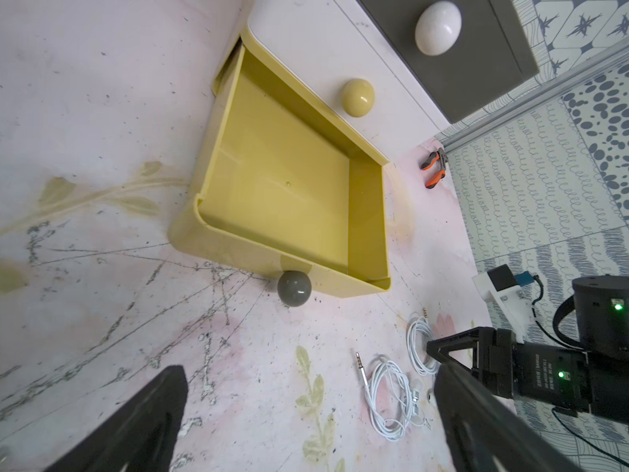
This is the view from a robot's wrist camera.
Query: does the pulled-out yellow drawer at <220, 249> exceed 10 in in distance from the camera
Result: no
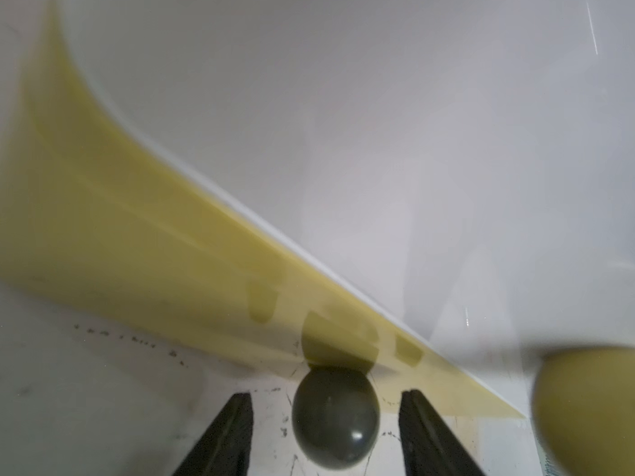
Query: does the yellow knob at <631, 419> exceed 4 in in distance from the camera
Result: no
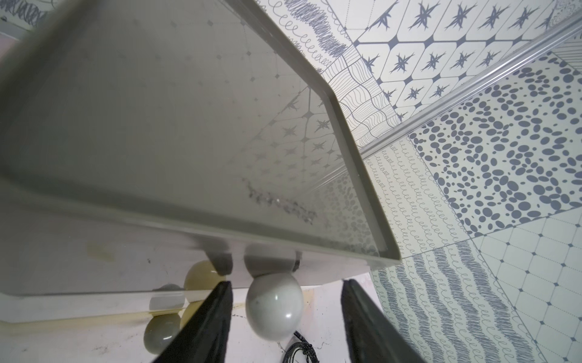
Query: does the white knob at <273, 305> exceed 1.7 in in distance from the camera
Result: yes
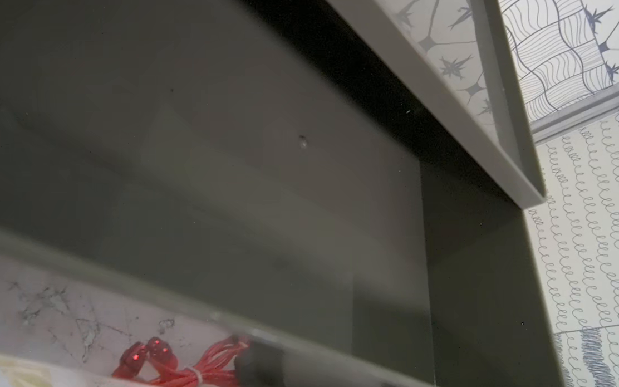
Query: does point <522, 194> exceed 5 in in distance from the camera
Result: yes
